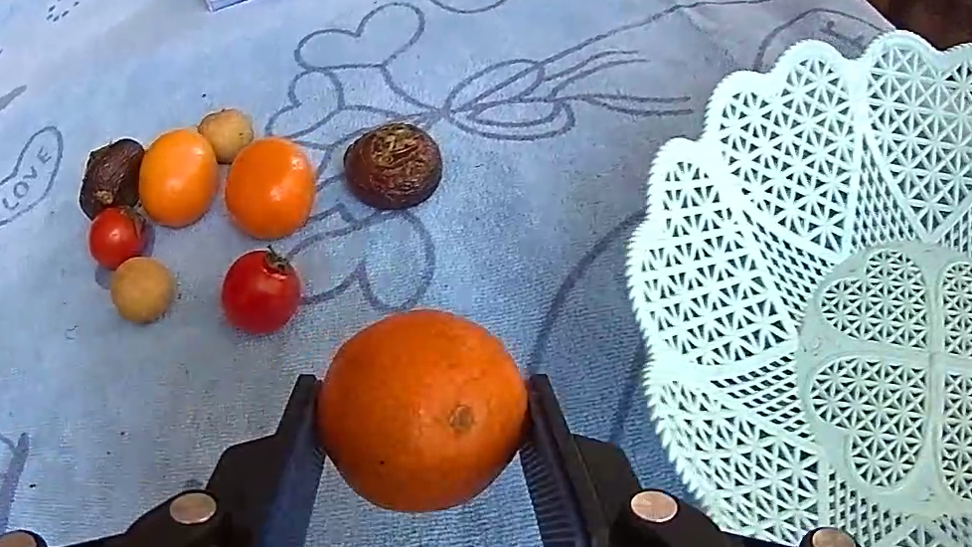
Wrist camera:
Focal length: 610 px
Prompt: In image coordinates where y increases downward, which object has the bigger y value: the tomato at column 261, row 290 or the large orange at column 421, row 407?
Response: the large orange

Prompt: Someone meant to say 'the left one' of the large orange at column 421, row 407 and the tomato at column 261, row 290, as the camera sees them, but said 'the right one' by mistake. Which did they intend, the large orange at column 421, row 407 or the tomato at column 261, row 290?
Response: the tomato

Prompt: Would it be wrong to deny that the tomato at column 261, row 290 is to the left of the large orange at column 421, row 407, from the camera's perspective?
Response: yes

Prompt: Suppose a radar at the camera lens pinged once. Would the echo off the large orange at column 421, row 407 arrive after the echo off the tomato at column 261, row 290?
Response: no

